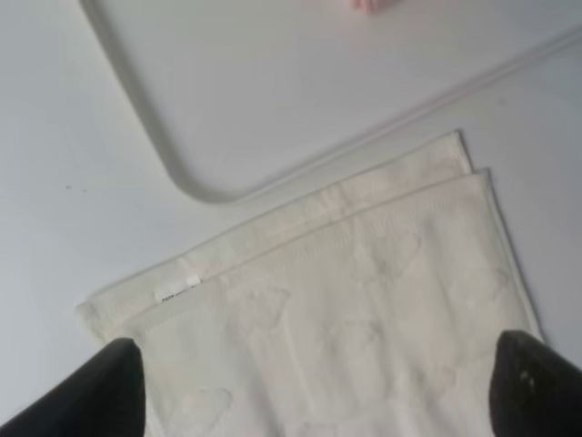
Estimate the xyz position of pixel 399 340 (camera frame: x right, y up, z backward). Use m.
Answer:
(0.069, -0.079, -0.355)

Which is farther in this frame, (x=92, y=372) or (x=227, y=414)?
(x=227, y=414)

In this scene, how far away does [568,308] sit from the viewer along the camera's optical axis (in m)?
0.366

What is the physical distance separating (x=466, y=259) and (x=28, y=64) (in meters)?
0.290

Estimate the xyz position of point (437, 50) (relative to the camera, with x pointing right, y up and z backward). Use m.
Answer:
(0.091, 0.103, -0.346)

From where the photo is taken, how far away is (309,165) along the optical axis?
0.343 metres

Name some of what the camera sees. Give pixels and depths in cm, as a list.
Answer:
- tray (273,82): 33.7 cm
- cream towel (354,309): 35.1 cm

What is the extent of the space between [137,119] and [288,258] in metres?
0.123

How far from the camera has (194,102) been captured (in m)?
0.334

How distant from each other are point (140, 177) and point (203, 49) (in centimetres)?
8.5

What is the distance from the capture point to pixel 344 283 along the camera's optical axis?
349 millimetres

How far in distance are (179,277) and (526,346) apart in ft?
0.873

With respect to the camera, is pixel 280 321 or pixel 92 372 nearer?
pixel 92 372

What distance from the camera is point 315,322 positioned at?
349 mm

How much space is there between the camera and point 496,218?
357 mm

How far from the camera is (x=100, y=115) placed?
1.080 feet

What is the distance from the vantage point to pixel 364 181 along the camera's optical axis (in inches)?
13.67
